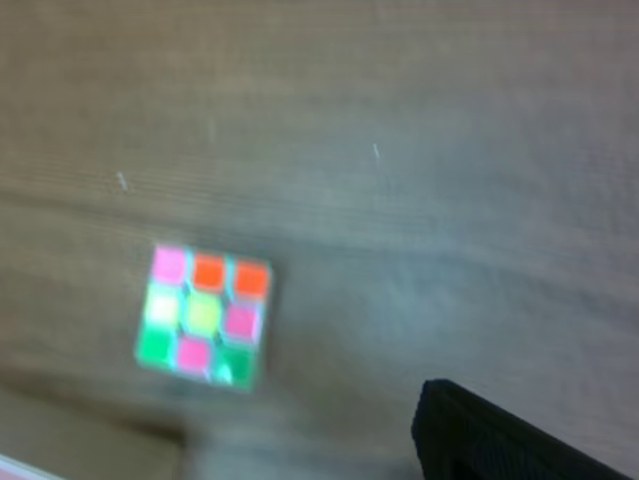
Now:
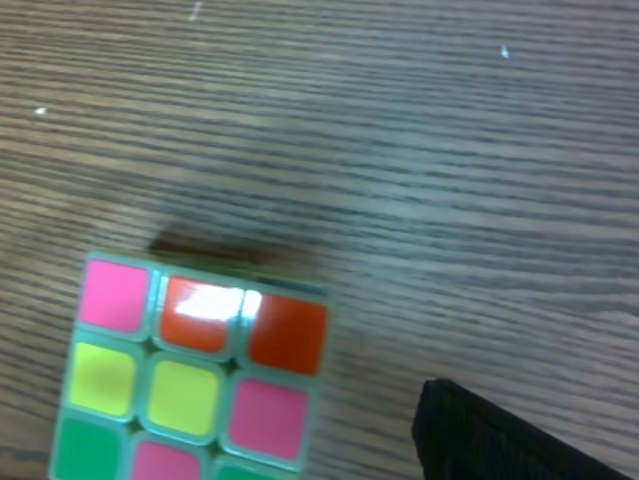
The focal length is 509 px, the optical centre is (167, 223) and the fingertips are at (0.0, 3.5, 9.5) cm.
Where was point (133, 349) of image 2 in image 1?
[179, 295]
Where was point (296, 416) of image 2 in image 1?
[252, 317]
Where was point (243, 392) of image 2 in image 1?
[229, 310]
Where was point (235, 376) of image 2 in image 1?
[226, 303]
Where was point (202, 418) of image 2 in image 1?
[211, 323]
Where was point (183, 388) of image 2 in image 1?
[202, 310]
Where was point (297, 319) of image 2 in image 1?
[254, 274]
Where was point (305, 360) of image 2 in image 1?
[257, 293]
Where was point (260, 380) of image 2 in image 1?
[237, 304]
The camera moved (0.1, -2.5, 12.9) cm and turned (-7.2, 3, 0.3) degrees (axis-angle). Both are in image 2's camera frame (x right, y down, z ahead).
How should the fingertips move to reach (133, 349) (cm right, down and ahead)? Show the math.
Same point in image 1: (179, 295)
Lens distortion: small
With the camera's turn undone = (179, 295) rotated by (7.2, -3, -0.3) degrees = (153, 231)
Shift in y = 231 − 349 = -118 px
Pixels from centre = 231 − 223 = 8 px
Depth = (focal length × move down − pixels from centre × move ahead) / shift = (509 × (-2.5) − 8 × 12.9) / (-118) = (-1272.5 − 103.2) / (-118) = -1375.7 / (-118) = 11.7 cm
Right of the camera = (x − centre x) × depth / focal length = (133 − 167) × 11.7 / 509 = -0.8 cm
Down from the camera = (y − centre y) × depth / focal length = (349 − 223) × 11.7 / 509 = 2.9 cm
From the fingertips = (right, down, depth) − fingertips = (-0.8, 2.9, 11.7) − (0.0, 3.5, 9.5) = (-0.8, -0.6, 2.2) cm
Would the fingertips close on that exact spot? no
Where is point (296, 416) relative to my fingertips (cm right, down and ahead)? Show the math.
Same point in image 1: (252, 317)
Lens distortion: small
With the camera's turn undone = (252, 317) rotated by (7.2, -3, -0.3) degrees = (224, 251)
Shift in y = 251 − 416 = -165 px
Pixels from centre = 251 − 223 = 28 px
Depth = (focal length × move down − pixels from centre × move ahead) / shift = (509 × (-2.5) − 28 × 12.9) / (-165) = (-1272.5 − 361.2) / (-165) = -1633.7 / (-165) = 9.9 cm
Right of the camera = (x − centre x) × depth / focal length = (296 − 167) × 9.9 / 509 = 2.5 cm
Down from the camera = (y − centre y) × depth / focal length = (416 − 223) × 9.9 / 509 = 3.8 cm
From the fingertips = (right, down, depth) − fingertips = (2.5, 3.8, 9.9) − (0.0, 3.5, 9.5) = (2.5, 0.3, 0.4) cm
Would the fingertips close on that exact spot? maybe
